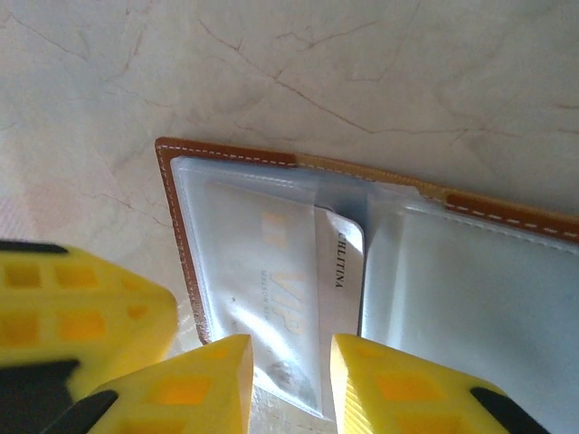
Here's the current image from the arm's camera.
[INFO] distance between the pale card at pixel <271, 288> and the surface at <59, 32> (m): 0.139
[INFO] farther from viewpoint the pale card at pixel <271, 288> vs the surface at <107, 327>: pale card at pixel <271, 288>
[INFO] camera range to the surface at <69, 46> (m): 0.148
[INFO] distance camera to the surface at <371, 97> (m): 0.083
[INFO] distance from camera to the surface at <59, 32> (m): 0.148
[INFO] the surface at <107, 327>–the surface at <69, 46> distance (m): 0.125
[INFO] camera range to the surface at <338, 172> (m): 0.096
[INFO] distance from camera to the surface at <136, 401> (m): 0.060
